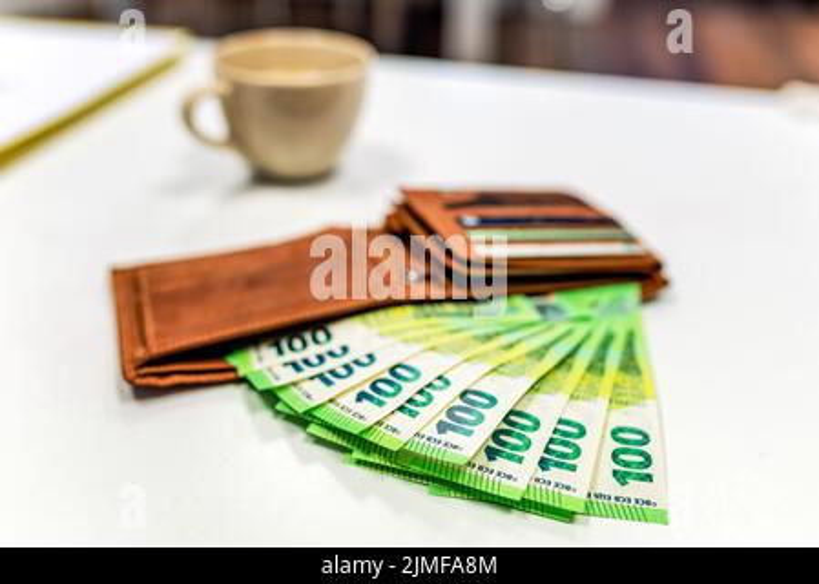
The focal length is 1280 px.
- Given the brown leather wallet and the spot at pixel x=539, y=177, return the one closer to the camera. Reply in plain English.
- Of the brown leather wallet and the spot at pixel x=539, y=177, the lower depth value goes to the brown leather wallet.
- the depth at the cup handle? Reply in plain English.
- The photo places the cup handle at a depth of 0.670 m.
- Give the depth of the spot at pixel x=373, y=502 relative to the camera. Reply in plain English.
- The camera sees the spot at pixel x=373, y=502 at a depth of 0.471 m.
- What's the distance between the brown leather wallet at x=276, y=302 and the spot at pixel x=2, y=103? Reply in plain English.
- Going straight from the brown leather wallet at x=276, y=302 to the spot at pixel x=2, y=103 covers 0.298 m.
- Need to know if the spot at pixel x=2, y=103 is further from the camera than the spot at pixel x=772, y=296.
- Yes
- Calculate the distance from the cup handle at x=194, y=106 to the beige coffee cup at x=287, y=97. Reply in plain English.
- The estimated distance from the beige coffee cup at x=287, y=97 to the cup handle at x=194, y=106 is 0.053 m.
